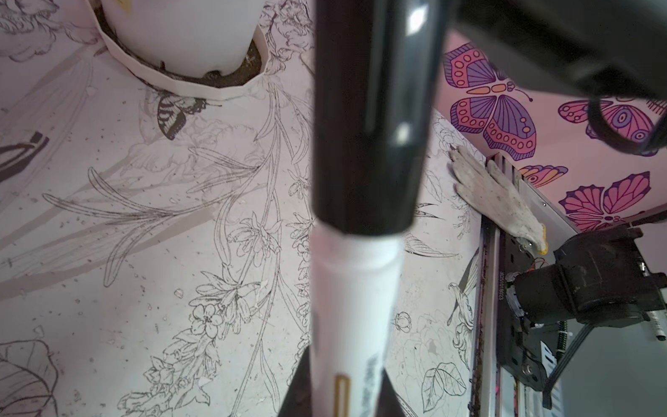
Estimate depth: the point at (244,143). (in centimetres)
Estimated at 28.9 centimetres.

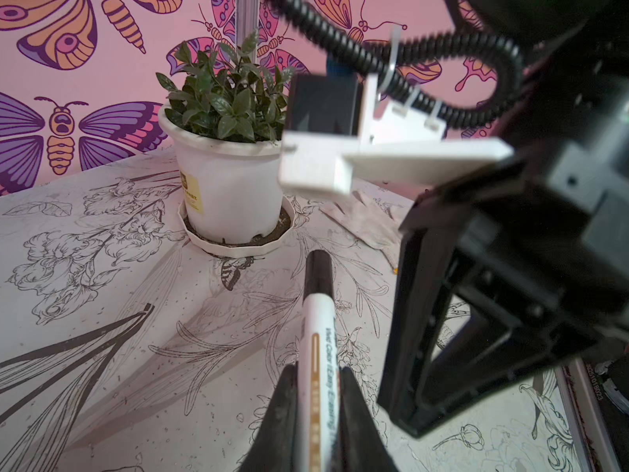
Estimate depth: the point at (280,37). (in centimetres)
Estimated at 58.5 centimetres.

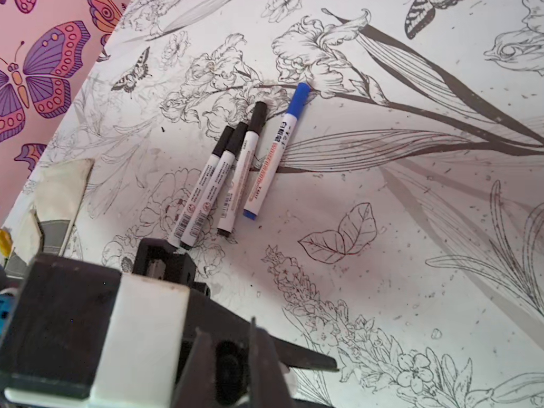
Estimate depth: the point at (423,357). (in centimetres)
Estimated at 25.9 centimetres.

